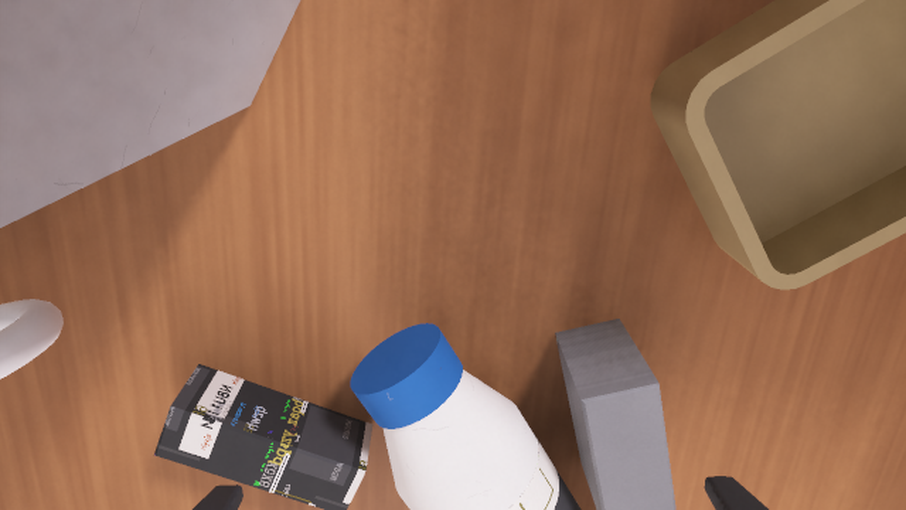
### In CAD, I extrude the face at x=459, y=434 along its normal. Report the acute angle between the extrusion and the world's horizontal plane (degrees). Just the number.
55

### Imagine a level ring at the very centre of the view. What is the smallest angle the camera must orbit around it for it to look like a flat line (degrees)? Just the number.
69

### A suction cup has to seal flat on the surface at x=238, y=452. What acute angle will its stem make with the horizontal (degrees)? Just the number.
90

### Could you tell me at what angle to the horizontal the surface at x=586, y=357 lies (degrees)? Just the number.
90

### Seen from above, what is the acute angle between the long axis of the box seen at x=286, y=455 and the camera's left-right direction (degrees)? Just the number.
24

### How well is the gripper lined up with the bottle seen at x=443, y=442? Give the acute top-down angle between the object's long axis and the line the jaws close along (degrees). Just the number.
62

